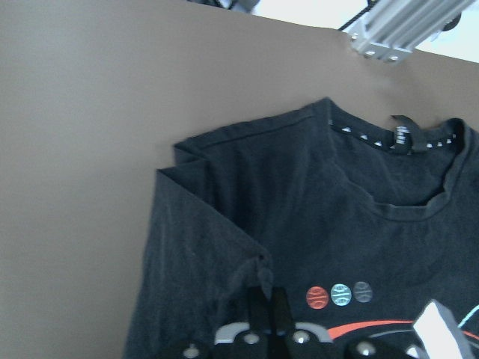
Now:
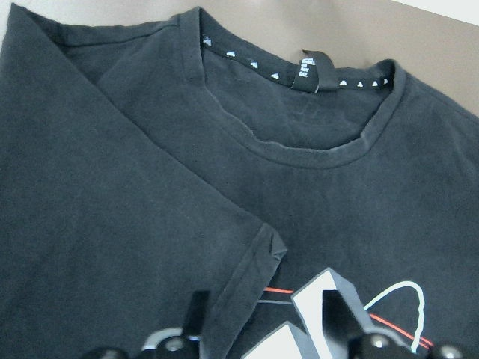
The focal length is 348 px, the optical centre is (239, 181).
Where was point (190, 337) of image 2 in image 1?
on the gripper
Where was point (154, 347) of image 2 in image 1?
on the gripper
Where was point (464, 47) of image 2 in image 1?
out of view
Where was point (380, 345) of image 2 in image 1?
on the gripper
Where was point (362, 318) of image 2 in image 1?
on the gripper
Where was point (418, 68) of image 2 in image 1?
out of view
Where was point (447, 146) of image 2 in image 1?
out of view
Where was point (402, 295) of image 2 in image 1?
out of view
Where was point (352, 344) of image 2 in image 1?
on the gripper
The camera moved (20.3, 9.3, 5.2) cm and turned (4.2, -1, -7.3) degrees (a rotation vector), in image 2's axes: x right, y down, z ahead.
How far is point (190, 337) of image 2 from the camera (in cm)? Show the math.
In image 1: it moves with the camera, so can't triangulate
Depth ≈ 10.8 cm
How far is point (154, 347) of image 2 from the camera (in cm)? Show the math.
In image 1: it moves with the camera, so can't triangulate
Depth ≈ 10.3 cm
